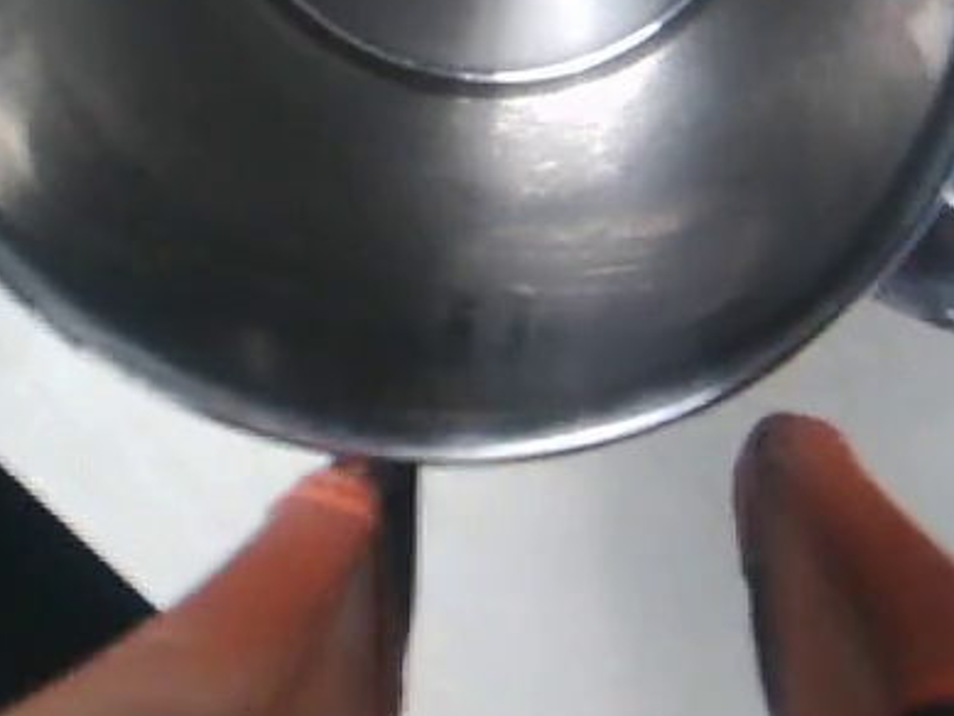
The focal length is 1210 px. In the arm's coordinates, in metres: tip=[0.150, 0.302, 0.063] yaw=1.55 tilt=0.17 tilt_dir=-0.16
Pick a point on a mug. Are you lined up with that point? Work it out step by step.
Mug: at (432, 20)
Spot straight below the gripper: (605, 165)
Error right in the image ≈ -0.024 m
Error up in the image ≈ 0.025 m
Image right, in the arm's axes = (cos(yaw), sin(yaw)) = (cos(1.55), sin(1.55)) = (0.021, 1.000)
Image up, in the arm's axes = (-sin(yaw), cos(yaw)) = (-1.000, 0.021)
Move = error right · image right + error up · image up = -0.024 · (0.021, 1.000) + 0.025 · (-1.000, 0.021) = (-0.026, -0.023) m
New position = tip + move = (0.150, 0.302) + (-0.026, -0.023) = (0.124, 0.279) m
Length of the move = √((-0.026)² + (-0.023)²) = 0.035 m
Lined up (within 0.02 m)? 0.035 ≥ 0.02, so no
